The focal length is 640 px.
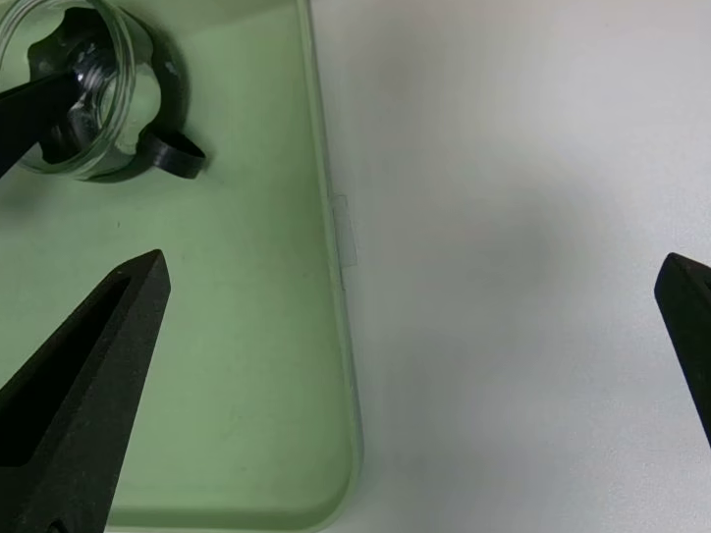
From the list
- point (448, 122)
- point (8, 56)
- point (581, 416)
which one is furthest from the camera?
point (8, 56)

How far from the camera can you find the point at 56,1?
271 millimetres

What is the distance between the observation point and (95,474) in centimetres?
8.3

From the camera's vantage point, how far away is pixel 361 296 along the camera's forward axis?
0.270 m

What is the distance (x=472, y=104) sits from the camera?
10.09 inches

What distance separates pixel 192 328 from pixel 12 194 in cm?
13.1

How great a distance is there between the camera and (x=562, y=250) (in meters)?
0.243

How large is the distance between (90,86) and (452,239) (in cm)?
16.7

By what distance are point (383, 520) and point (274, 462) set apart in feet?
0.179

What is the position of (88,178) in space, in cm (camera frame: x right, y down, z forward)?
(-11.7, -3.8, 28.1)

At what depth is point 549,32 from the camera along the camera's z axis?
0.247 m

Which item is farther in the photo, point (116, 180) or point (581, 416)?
point (116, 180)

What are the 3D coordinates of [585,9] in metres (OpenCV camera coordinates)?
(0.086, -0.096, 0.243)

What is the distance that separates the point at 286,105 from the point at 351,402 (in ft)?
0.433

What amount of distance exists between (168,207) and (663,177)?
8.33 inches

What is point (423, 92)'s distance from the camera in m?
0.263

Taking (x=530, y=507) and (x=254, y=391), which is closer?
(x=530, y=507)

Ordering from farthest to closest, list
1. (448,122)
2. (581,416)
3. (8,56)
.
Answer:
(8,56)
(448,122)
(581,416)

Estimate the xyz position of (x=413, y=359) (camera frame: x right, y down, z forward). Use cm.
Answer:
(2.4, 3.9, 26.1)

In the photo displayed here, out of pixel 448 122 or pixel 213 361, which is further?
pixel 213 361

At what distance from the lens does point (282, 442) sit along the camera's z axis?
27.9cm

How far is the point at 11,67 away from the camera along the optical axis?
0.928 feet
